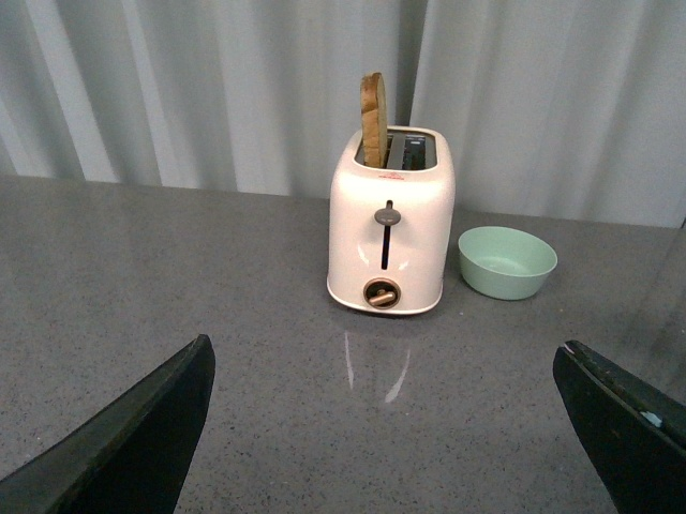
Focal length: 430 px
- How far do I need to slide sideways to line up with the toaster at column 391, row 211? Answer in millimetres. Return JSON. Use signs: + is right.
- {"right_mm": 36}
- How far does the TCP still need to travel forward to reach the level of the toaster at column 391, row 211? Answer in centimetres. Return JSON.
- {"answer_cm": 28.1}
